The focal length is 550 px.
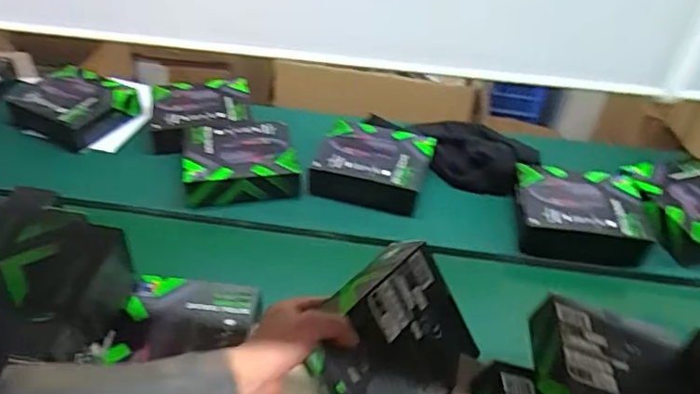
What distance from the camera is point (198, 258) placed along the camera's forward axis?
35.77 inches

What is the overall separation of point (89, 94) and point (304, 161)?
16.93 inches

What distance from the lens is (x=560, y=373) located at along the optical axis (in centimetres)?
55.5

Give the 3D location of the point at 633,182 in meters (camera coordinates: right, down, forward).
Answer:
(0.452, -0.023, 0.901)

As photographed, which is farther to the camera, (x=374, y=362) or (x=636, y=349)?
(x=636, y=349)

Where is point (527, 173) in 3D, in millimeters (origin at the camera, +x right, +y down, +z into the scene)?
(285, -37, 905)

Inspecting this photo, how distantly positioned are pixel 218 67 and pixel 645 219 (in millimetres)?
1253

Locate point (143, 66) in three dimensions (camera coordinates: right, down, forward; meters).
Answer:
(-0.646, -0.407, 1.726)

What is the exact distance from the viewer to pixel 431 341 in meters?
0.598

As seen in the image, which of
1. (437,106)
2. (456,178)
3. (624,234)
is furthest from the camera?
(437,106)

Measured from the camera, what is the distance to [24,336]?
0.521 metres

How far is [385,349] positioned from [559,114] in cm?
139.2

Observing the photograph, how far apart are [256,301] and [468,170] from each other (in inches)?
17.36

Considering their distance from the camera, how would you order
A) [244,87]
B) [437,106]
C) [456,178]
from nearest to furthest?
[456,178]
[244,87]
[437,106]

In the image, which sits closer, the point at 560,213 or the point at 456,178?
the point at 560,213

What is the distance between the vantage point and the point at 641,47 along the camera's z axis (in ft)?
0.379

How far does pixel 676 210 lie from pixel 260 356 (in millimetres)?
689

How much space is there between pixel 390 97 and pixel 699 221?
786 millimetres

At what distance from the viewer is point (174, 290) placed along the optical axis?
0.701m

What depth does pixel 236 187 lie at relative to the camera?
2.862ft

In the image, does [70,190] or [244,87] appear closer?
[70,190]

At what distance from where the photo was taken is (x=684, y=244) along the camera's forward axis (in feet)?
2.716

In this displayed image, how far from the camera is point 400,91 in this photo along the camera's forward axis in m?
1.414
